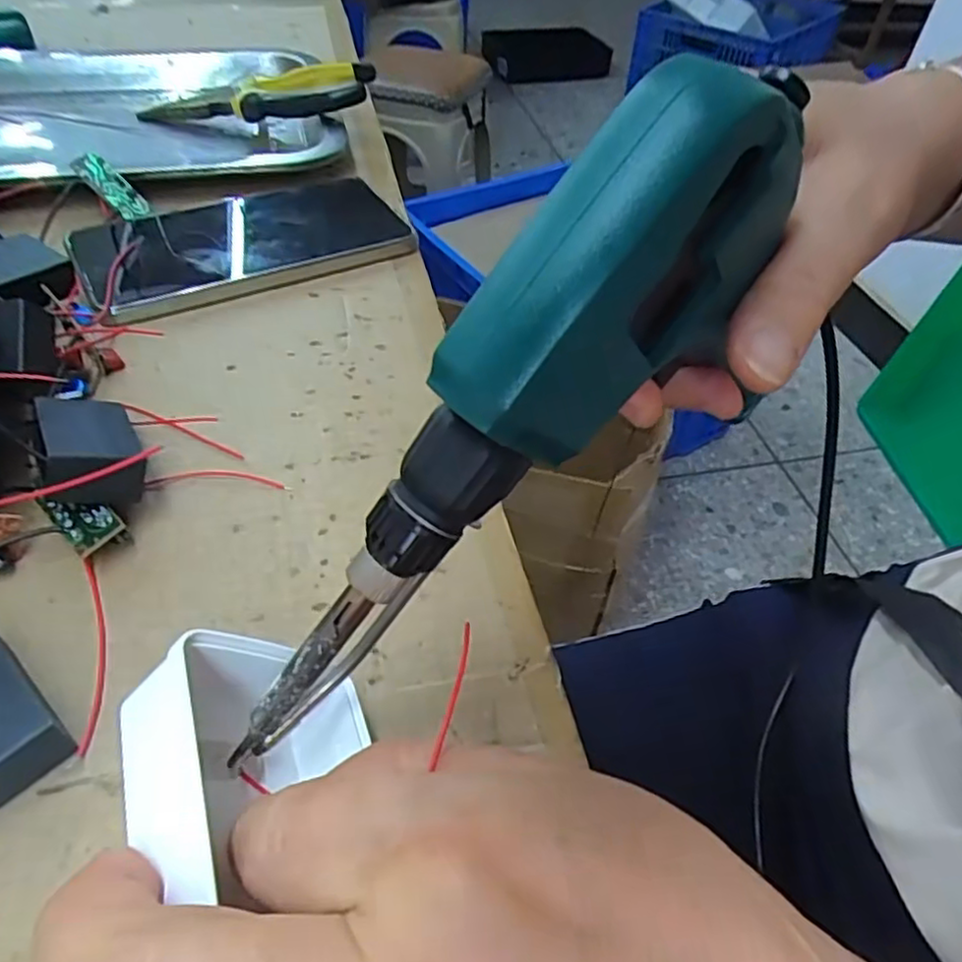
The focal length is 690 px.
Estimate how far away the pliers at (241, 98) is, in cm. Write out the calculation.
Edges: (137, 118), (375, 78)
Actual size parallel to the image plane ≈ 16.1 cm
Apparent size = √((375 - 137)² + (118 - 78)²) = 241 px
Distance from the camera = focal length × actual size / apparent size = 690 × 16.1 / 241 = 46.1 cm
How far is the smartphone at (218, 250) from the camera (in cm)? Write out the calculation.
Edges: (79, 283), (397, 214)
Actual size parallel to the image plane ≈ 17.0 cm
Apparent size = √((397 - 79)² + (283 - 214)²) = 325 px
Distance from the camera = focal length × actual size / apparent size = 690 × 17.0 / 325 = 36.1 cm
